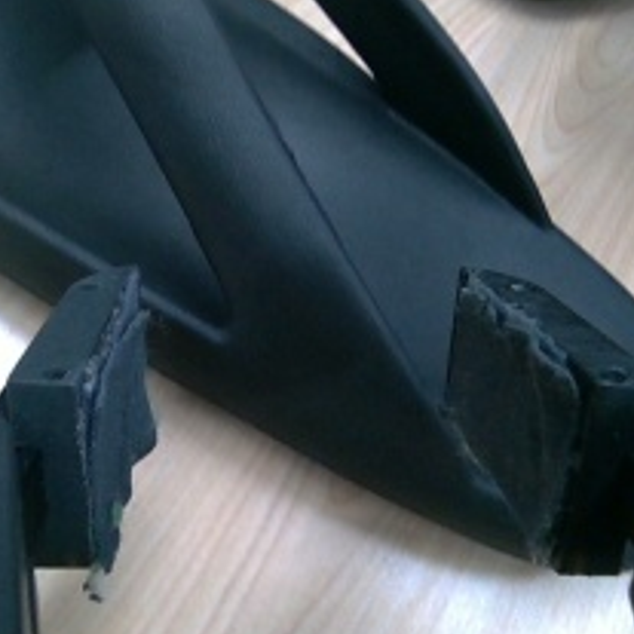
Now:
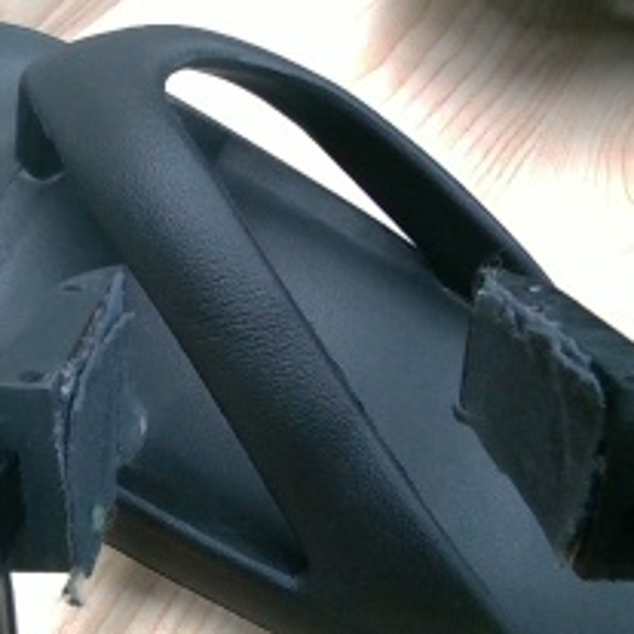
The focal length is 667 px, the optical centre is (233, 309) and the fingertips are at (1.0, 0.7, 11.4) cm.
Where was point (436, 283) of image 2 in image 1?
[386, 105]
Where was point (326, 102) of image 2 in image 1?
out of view
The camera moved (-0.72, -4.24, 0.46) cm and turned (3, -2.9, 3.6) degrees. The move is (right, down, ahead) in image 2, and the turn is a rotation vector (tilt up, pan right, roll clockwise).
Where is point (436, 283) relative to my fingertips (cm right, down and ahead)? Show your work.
Same point in image 1: (386, 105)
Lens distortion: small
Without the rotation = (386, 105) rotated by (-3, 2.9, -3.6) degrees = (407, 130)
Disparity in y = 130 − 283 = -153 px
Pixels from centre = 130 − 309 = -179 px
Depth = (focal length × move down − pixels from centre × move ahead) / disparity = (667 × (-4.24) − (-179) × 0.46) / (-153) = (-2828.08 − (-82.34)) / (-153) = -2745.74 / (-153) = 17.9 cm
Right of the camera = (x − centre x) × depth / focal length = (436 − 233) × 17.9 / 667 = 5.4 cm
Down from the camera = (y − centre y) × depth / focal length = (283 − 309) × 17.9 / 667 = -0.7 cm
Offset = (right, down, depth) − fingertips = (5.4, -0.7, 17.9) − (1.0, 0.7, 11.4) = (4.4, -1.4, 6.5) cm
Between the fingers? no
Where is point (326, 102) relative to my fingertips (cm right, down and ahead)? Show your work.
Same point in image 1: out of view, so can't triangulate
Depth ≈ 16.3 cm
Right of the camera = (x − centre x) × depth / focal length = (326 − 233) × 16.3 / 667 = 2.3 cm
Down from the camera = (y − centre y) × depth / focal length = (102 − 309) × 16.3 / 667 = -5.1 cm
Offset = (right, down, depth) − fingertips = (2.3, -5.1, 16.3) − (1.0, 0.7, 11.4) = (1.3, -5.8, 4.9) cm
Between the fingers? no
